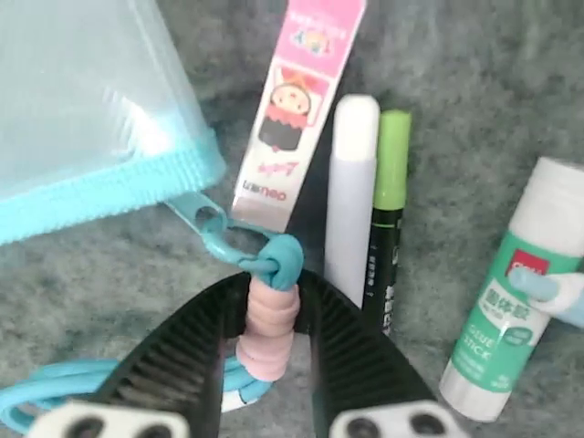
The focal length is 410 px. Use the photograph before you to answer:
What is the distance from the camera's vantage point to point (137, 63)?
0.106m

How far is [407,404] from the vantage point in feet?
0.262

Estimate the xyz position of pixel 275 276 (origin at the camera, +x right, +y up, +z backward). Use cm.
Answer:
(-0.7, -1.6, -11.1)

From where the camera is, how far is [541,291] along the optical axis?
0.104 meters

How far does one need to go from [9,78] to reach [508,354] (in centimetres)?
15.9

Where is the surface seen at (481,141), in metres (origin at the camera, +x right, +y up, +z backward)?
(0.051, 0.022, -0.117)

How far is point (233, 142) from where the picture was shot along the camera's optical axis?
0.117 meters

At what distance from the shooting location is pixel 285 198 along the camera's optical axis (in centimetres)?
10.9

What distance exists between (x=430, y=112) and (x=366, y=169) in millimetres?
26

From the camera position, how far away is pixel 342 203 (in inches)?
4.38

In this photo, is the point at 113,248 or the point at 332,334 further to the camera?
the point at 113,248

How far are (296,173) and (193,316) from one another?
45 millimetres

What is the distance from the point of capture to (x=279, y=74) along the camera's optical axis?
98 millimetres

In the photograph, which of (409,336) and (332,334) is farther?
(409,336)

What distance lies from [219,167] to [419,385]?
0.065m

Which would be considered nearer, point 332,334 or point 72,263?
point 332,334

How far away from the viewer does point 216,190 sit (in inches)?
4.78

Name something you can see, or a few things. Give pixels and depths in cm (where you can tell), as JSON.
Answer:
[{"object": "carpet", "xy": [474, 82], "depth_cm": 11.2}, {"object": "blue strap", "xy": [55, 396]}, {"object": "pouch", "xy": [82, 109], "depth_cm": 11.1}, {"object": "pink bead", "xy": [267, 334], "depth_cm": 11.4}, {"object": "zip ring", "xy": [215, 234]}, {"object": "teal knot", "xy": [279, 260], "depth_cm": 11.0}]
